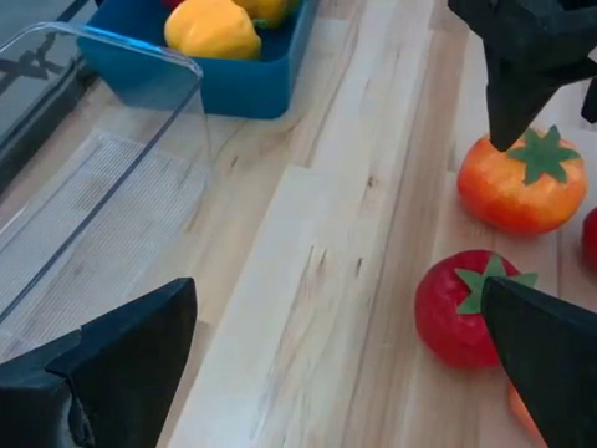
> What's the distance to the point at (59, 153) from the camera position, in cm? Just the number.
36.5
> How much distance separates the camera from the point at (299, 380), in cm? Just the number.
25.3
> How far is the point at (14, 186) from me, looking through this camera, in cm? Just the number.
34.7
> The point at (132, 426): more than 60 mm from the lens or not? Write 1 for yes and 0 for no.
1
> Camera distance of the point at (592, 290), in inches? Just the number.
10.8
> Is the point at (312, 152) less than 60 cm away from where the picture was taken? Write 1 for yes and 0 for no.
1
